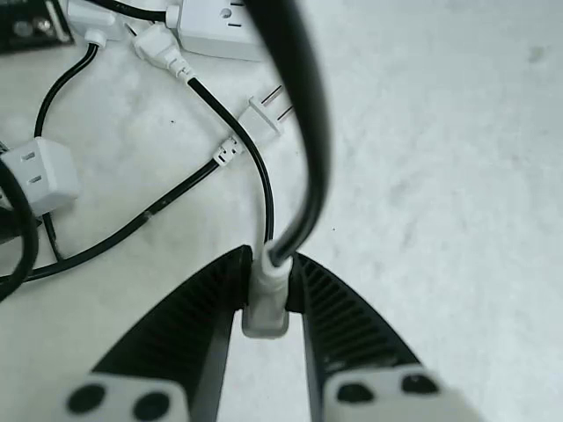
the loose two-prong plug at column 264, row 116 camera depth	21 centimetres.
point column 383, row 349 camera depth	9 centimetres.
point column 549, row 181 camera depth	21 centimetres.
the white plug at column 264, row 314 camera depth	13 centimetres.
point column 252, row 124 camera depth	21 centimetres.
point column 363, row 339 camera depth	9 centimetres.
